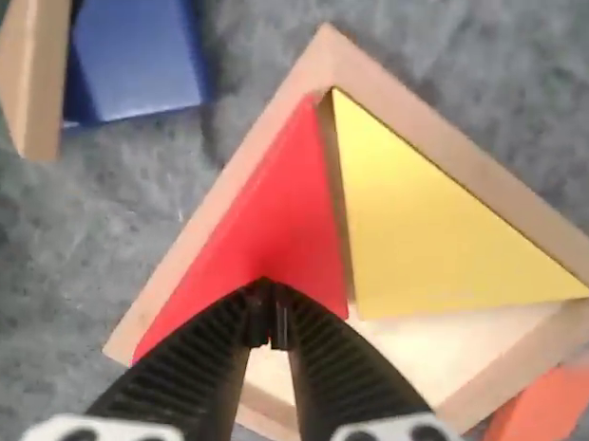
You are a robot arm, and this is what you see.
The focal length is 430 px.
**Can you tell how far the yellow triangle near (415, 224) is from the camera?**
Approximately 12.0 centimeters

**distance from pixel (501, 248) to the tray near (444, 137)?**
Approximately 3.6 centimeters

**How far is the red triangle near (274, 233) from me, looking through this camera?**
Approximately 11.5 centimeters

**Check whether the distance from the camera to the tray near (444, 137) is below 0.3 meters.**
Yep

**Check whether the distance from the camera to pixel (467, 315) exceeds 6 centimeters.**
Yep

